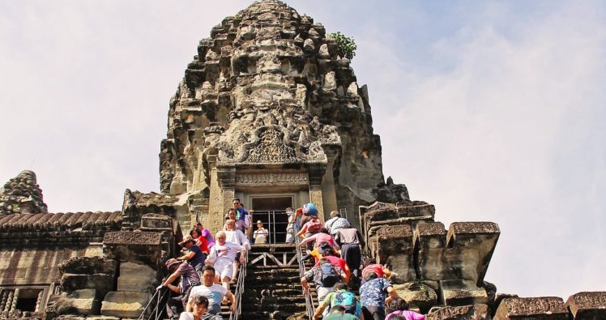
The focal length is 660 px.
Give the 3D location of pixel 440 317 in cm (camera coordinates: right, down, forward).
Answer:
(177, 203, 853)

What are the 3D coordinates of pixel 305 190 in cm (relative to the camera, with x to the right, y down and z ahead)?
(5, 73, 1581)

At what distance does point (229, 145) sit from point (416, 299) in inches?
319

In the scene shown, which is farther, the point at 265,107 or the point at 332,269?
the point at 265,107

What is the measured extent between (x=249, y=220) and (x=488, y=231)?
17.6 feet

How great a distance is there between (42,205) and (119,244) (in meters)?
20.2

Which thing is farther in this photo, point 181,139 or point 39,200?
point 39,200

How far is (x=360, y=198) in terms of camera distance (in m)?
17.8

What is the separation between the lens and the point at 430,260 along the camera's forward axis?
9986mm

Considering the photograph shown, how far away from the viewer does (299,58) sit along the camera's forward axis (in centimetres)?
2048

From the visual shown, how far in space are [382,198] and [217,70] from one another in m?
7.47

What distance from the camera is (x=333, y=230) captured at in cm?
1092

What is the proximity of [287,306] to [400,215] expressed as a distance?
10.1ft

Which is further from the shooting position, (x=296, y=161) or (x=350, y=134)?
(x=350, y=134)

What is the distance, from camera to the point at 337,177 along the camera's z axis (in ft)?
56.3

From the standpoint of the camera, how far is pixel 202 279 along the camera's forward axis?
8.15m

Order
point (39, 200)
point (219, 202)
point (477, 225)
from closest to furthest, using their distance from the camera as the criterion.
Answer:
point (477, 225) → point (219, 202) → point (39, 200)

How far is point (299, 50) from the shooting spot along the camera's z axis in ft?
68.7

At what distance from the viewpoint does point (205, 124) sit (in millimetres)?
20117

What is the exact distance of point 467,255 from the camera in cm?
1003

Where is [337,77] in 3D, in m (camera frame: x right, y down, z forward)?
(1.17, -2.81, 22.56)

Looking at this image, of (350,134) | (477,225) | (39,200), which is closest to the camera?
(477,225)

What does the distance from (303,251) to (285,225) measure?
4686mm
